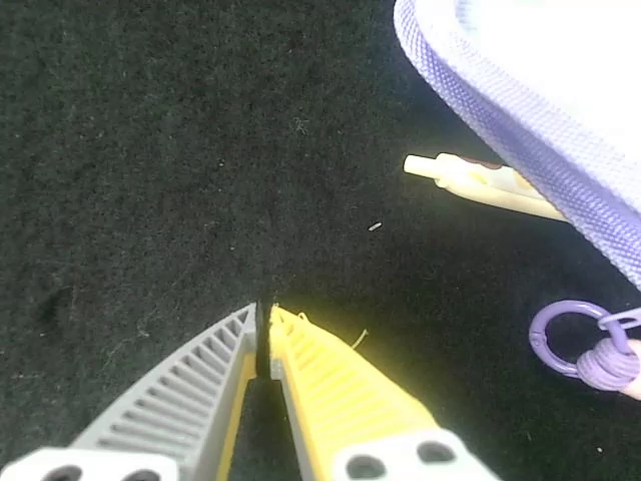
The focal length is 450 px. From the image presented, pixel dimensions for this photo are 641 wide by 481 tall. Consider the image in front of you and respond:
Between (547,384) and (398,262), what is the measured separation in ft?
0.20

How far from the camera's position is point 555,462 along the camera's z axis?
0.463 ft

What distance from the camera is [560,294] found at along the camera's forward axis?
14.8cm

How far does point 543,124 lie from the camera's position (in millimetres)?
113

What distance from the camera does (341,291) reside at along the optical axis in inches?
5.76

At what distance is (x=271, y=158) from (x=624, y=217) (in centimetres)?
9.9

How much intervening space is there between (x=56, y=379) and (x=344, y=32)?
0.15 meters

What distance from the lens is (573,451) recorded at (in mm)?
142

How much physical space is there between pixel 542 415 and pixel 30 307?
0.537 ft

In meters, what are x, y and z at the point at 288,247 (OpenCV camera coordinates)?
(-0.007, 0.004, 0.148)

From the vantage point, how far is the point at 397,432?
0.270 ft

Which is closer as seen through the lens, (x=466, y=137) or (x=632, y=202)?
(x=632, y=202)

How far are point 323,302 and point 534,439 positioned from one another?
0.256 feet

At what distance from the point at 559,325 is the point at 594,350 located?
1.3cm

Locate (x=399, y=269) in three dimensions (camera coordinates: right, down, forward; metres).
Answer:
(0.029, 0.011, 0.148)

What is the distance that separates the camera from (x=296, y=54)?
157 mm

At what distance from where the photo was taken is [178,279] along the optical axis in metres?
0.14

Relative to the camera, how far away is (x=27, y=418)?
0.453 ft

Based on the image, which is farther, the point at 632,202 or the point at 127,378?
the point at 127,378

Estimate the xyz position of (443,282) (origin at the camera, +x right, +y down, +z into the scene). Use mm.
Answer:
(43, 15, 148)
